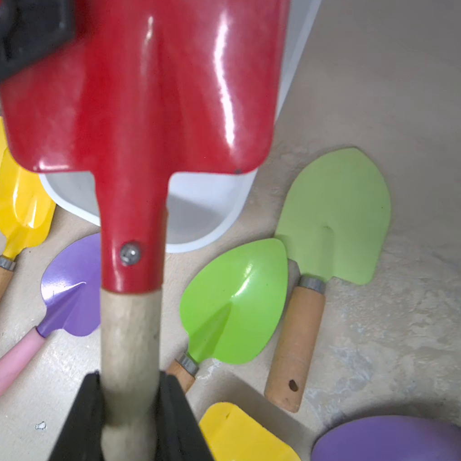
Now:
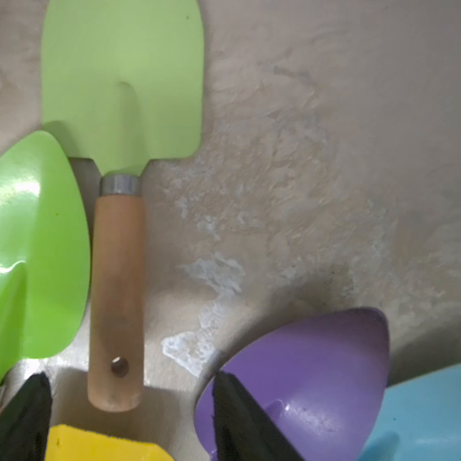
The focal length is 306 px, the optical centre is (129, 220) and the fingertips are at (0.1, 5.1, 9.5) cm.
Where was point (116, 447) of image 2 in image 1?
[266, 437]
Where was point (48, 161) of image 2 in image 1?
[274, 255]
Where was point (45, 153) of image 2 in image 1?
[274, 250]
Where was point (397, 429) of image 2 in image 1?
out of view
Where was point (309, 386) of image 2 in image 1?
out of view
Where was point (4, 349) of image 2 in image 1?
[207, 347]
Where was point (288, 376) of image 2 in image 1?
[393, 452]
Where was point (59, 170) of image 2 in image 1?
[279, 262]
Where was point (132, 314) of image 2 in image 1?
[306, 360]
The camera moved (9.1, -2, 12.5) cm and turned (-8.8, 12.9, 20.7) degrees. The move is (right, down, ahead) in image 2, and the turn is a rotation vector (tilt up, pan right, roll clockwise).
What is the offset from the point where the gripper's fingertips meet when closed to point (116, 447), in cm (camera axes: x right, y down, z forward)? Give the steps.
In image 1: (266, 437)
Lens distortion: small
Corrected for the turn = (266, 437) rotated by (8.8, -12.9, -20.7) degrees = (232, 319)
Parallax in y = 319 - 447 = -128 px
Pixels from centre = 319 - 220 = 99 px
Depth = (focal length · move down - pixels from centre · move ahead) / parallax = (306 · (-2) - 99 · 12.5) / (-128) = (-612 - 1237.5) / (-128) = -1849.5 / (-128) = 14.4 cm
Right of the camera ≈ -0.6 cm
Down from the camera ≈ 9.9 cm
From the fingertips = (right, down, depth) - fingertips = (-0.6, 9.9, 14.4) - (0.1, 5.1, 9.5) = (-0.7, 4.8, 4.9) cm
Between the fingers? no
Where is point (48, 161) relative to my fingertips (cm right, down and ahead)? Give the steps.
In image 1: (274, 255)
Lens distortion: small
Corrected for the turn = (274, 255) rotated by (8.8, -12.9, -20.7) degrees = (193, 170)
Parallax in x = 193 - 48 = 145 px
Pixels from centre = 193 - 129 = 64 px
Depth = (focal length · move right - pixels from centre · move ahead) / parallax = (306 · 9.1 - 64 · 12.5) / 145 = (2784.6 - 800) / 145 = 1984.6 / 145 = 13.7 cm
Right of the camera = (x - centre x) · depth / focal length = (48 - 129) · 13.7 / 306 = -3.6 cm
Down from the camera = (y - centre y) · depth / focal length = (161 - 220) · 13.7 / 306 = -2.6 cm
From the fingertips = (right, down, depth) - fingertips = (-3.6, -2.6, 13.7) - (0.1, 5.1, 9.5) = (-3.7, -7.7, 4.2) cm
Between the fingers? no
